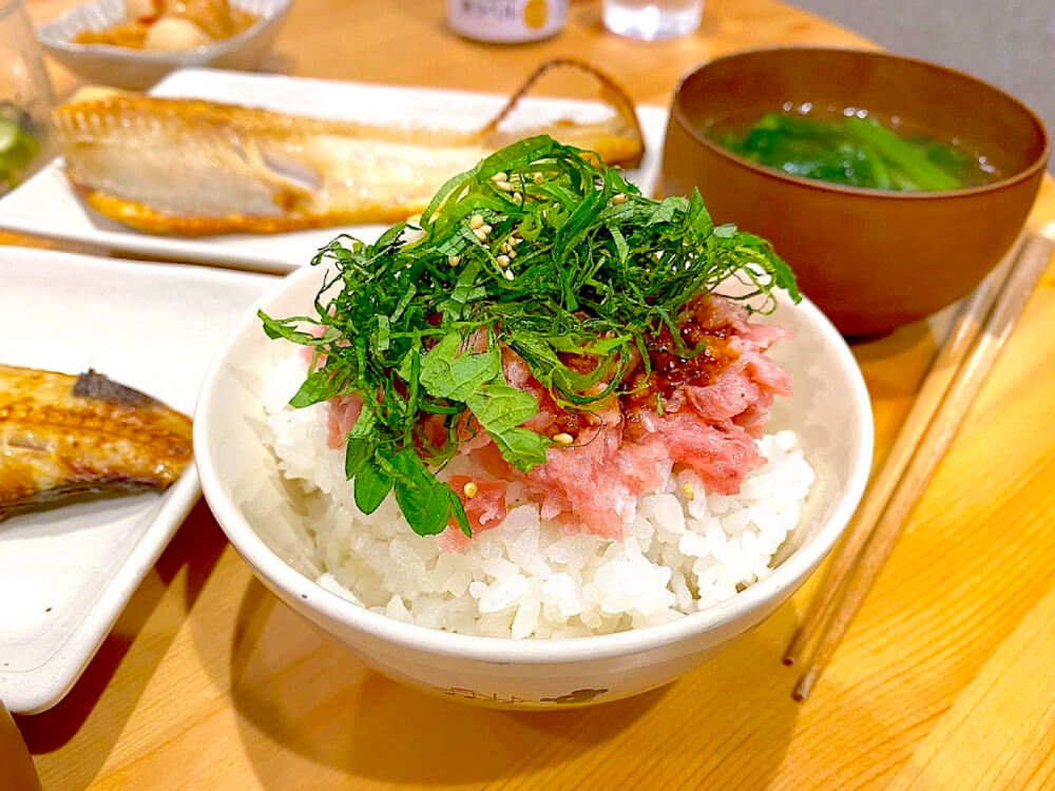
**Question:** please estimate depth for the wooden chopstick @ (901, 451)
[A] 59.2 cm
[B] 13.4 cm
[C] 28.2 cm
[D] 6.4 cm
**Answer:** C

